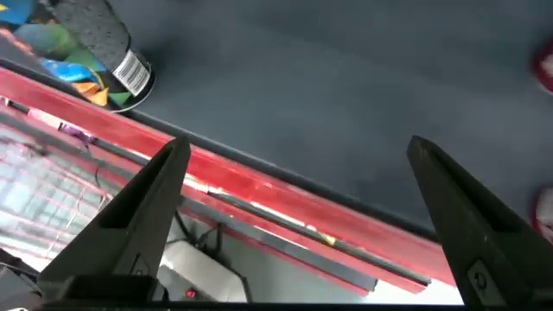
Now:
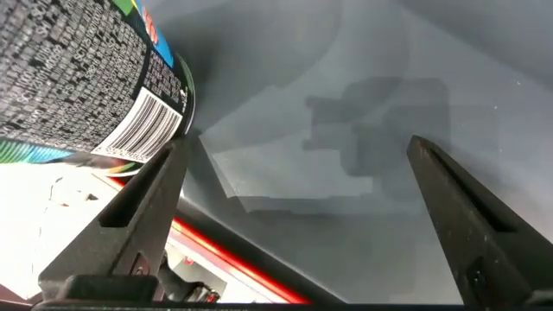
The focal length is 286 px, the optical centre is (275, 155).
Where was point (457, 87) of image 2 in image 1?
[270, 47]
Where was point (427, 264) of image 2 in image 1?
[259, 123]
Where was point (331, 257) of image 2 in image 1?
[210, 127]
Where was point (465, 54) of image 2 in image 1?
[273, 33]
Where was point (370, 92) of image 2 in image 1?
[227, 56]
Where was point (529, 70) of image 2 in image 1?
[304, 35]
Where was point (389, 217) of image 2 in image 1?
[238, 106]
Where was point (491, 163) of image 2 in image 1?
[288, 76]
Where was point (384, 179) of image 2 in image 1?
[235, 91]
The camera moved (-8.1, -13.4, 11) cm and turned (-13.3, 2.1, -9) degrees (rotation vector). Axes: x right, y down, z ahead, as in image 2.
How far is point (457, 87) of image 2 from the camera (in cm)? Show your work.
Same point in image 1: (270, 47)
Lens distortion: small
With the camera's turn undone = (270, 47) rotated by (13.3, -2.1, 9) degrees = (283, -38)
Shift in x = 283 - 457 = -174 px
Pixels from centre = 283 - 275 = 8 px
Depth = (focal length × move right - pixels from centre × move ahead) / shift = (286 × (-8.1) - 8 × 11) / (-174) = (-2316.6 - 88) / (-174) = -2404.6 / (-174) = 13.8 cm
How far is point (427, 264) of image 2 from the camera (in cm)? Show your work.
Same point in image 1: (259, 123)
Lens distortion: small
With the camera's turn undone = (259, 123) rotated by (13.3, -2.1, 9) degrees = (258, 50)
Shift in y = 50 - 264 = -214 px
Pixels from centre = 50 - 155 = -105 px
Depth = (focal length × move down - pixels from centre × move ahead) / shift = (286 × (-13.4) - (-105) × 11) / (-214) = (-3832.4 - (-1155)) / (-214) = -2677.4 / (-214) = 12.5 cm
